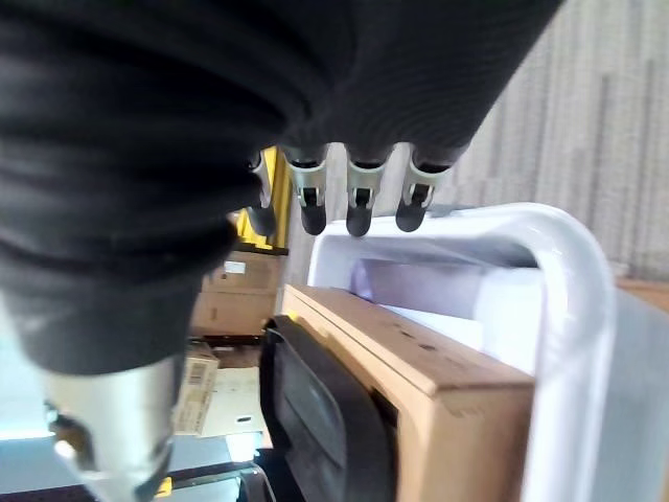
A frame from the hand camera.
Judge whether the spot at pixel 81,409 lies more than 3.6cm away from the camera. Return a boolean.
True
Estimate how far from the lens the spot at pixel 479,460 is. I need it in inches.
Approximately 7.9in.
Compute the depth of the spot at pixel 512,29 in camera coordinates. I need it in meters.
Approximately 0.061m.
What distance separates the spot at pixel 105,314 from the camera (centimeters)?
Approximately 6.1cm.
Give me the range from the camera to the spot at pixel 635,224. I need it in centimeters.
Approximately 58.0cm.
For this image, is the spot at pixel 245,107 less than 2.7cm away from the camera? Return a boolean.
False
